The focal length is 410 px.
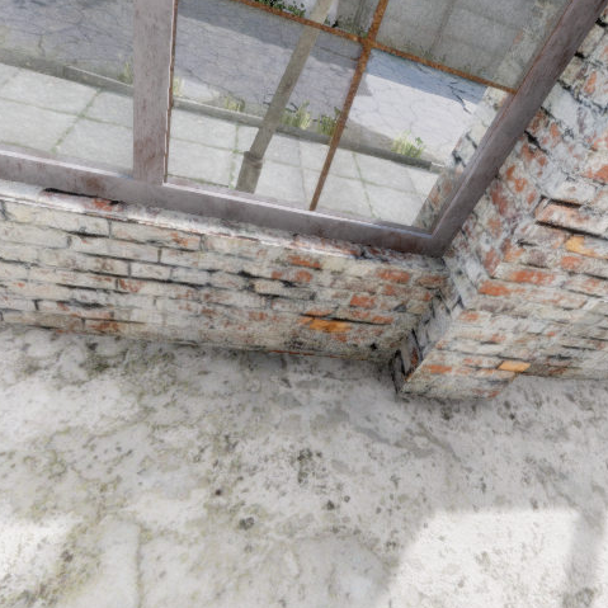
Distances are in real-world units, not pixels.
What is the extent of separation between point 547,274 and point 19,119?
19.3ft

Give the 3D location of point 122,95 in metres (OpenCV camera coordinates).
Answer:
(-2.70, -3.13, 6.00)

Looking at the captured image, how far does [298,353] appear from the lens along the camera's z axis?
85.7 inches

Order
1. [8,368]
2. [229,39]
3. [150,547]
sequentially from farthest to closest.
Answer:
[229,39] → [8,368] → [150,547]

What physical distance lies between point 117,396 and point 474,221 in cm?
168

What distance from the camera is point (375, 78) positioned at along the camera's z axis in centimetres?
1058

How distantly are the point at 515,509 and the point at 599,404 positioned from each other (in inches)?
44.8

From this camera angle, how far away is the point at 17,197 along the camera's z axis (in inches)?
56.0

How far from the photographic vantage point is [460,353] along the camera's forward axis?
6.33 ft

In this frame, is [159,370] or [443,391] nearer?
[159,370]

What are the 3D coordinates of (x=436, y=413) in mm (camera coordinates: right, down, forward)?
(703, 566, 2160)

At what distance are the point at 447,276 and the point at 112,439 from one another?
1.54 m

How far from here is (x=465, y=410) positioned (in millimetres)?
2223

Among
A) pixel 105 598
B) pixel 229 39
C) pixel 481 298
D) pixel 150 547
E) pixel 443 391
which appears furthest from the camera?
pixel 229 39

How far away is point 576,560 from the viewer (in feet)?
6.01

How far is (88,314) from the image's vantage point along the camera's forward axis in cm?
184

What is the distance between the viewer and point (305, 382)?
208cm

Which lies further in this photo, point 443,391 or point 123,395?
point 443,391

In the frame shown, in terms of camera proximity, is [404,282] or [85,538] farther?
[404,282]

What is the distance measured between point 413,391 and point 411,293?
1.91 ft

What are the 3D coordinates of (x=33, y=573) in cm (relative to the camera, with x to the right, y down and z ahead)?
(-82, 81, 138)

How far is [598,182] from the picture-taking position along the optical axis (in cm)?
124

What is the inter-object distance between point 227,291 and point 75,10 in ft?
30.3
